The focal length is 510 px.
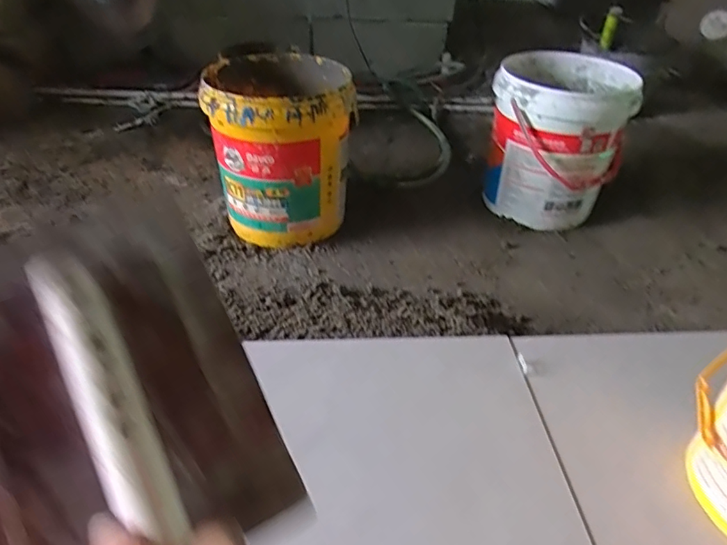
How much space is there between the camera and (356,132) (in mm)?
1636

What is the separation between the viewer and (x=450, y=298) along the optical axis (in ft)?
3.34

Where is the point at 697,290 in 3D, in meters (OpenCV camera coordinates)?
(0.708, 0.037, 1.085)

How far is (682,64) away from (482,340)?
1444mm

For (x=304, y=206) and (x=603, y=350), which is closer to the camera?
(x=603, y=350)

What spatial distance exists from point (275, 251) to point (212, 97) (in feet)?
1.14

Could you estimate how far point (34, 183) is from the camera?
123.9 centimetres

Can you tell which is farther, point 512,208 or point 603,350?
point 512,208

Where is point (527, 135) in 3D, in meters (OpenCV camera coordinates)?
(0.365, -0.305, 1.144)

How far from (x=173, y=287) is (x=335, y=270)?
796 millimetres

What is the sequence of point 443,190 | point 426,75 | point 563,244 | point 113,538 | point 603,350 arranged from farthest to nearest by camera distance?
point 426,75 > point 443,190 > point 563,244 > point 603,350 > point 113,538

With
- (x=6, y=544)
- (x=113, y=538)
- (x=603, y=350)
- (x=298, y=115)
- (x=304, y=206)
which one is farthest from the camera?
(x=304, y=206)

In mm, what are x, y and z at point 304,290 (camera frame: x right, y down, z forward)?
(-120, 37, 1047)

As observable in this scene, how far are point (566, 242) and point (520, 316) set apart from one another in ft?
1.00

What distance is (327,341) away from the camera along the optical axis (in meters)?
0.81

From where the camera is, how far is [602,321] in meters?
1.02

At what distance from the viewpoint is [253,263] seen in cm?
111.9

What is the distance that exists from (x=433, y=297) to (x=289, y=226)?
35.2cm

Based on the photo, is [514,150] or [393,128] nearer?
[514,150]

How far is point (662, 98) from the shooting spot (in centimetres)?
177.7

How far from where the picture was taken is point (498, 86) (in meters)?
1.19

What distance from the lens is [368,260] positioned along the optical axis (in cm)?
114.3

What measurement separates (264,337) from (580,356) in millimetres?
489
